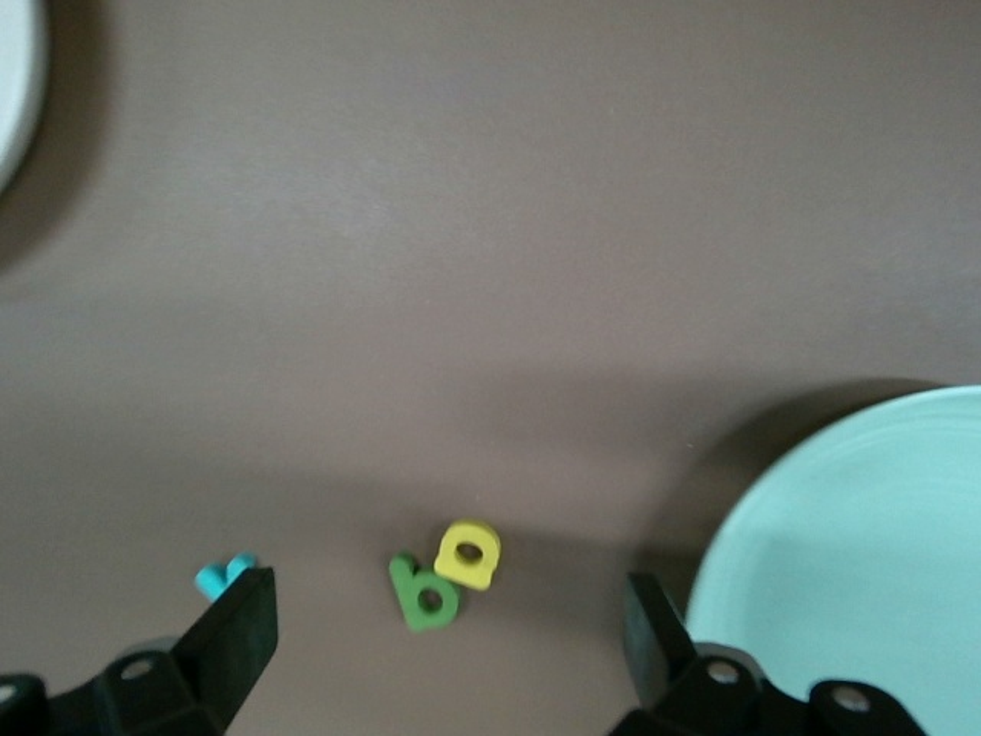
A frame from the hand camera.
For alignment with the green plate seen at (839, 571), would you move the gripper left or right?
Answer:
Right
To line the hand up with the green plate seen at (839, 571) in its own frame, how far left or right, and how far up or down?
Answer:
Right 14.2 centimetres, down 2.3 centimetres
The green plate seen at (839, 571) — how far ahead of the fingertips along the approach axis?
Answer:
5.5 centimetres
